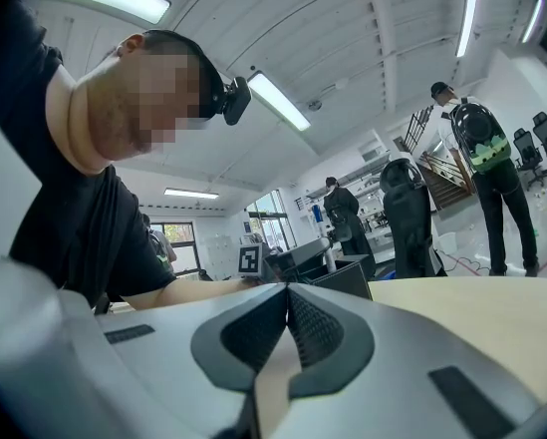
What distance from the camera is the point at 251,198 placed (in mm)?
4496

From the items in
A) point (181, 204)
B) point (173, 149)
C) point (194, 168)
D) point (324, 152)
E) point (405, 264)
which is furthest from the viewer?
point (181, 204)

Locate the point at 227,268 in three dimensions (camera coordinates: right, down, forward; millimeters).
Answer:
(-1362, 1463, 4338)

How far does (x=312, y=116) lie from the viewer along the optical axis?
7.220 feet

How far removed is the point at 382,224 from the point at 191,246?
23.397 feet

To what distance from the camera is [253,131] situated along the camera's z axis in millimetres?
2253

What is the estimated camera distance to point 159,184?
2.80m

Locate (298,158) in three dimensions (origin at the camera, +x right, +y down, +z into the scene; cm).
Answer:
(58.4, -146.4, 338.8)

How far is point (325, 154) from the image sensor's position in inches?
125.11

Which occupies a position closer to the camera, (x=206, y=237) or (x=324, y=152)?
(x=324, y=152)

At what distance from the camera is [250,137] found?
2.37 metres

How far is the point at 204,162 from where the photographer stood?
8.616ft

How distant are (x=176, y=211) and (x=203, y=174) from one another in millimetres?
1892

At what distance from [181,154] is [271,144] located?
5.337 feet

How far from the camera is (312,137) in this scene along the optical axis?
275.7cm

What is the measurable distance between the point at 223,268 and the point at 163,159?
126.62 inches

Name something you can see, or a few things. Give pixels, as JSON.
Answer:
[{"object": "holder", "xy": [343, 275]}]

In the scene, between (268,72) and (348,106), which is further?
(348,106)
